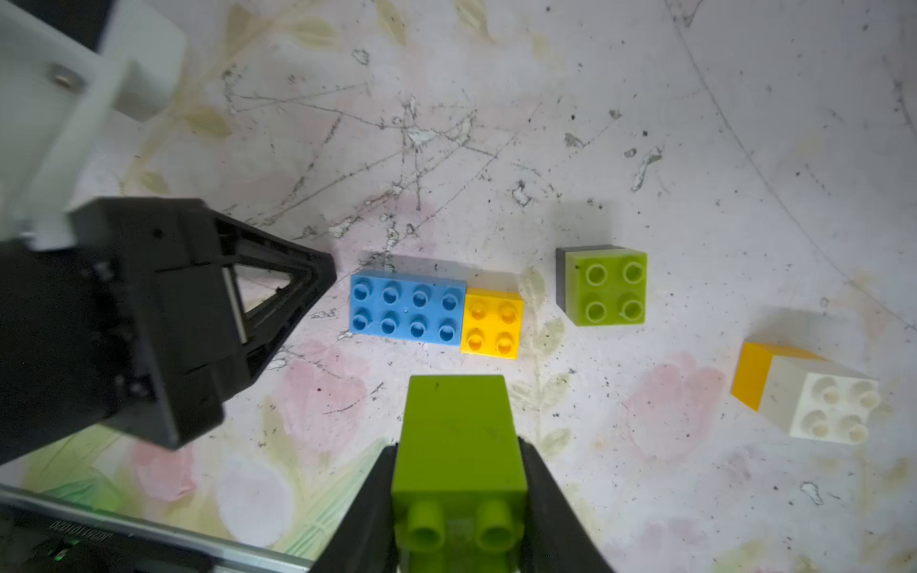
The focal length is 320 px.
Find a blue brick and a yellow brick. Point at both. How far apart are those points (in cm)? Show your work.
Blue brick: at (406, 307), depth ≈ 17.6 cm
Yellow brick: at (492, 327), depth ≈ 17.5 cm
Offset in the image plane ≈ 4.8 cm
Depth offset = 17.6 - 17.5 = 0.1 cm
Total distance = sqrt(offset in the image plane^2 + depth offset^2) = sqrt(4.8^2 + 0.1^2) = 4.8 cm
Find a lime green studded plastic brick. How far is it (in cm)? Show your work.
Pixel: (460, 490)
Opposite edges: (394, 474), (524, 474)
Apparent size = 524 - 394 = 130 px
Real size ≈ 3.3 cm
Depth = focal length * real size / apparent size = 320 * 3.3 / 130 = 8.1 cm
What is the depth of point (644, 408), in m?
0.20
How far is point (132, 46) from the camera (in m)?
0.11
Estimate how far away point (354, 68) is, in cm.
17.7
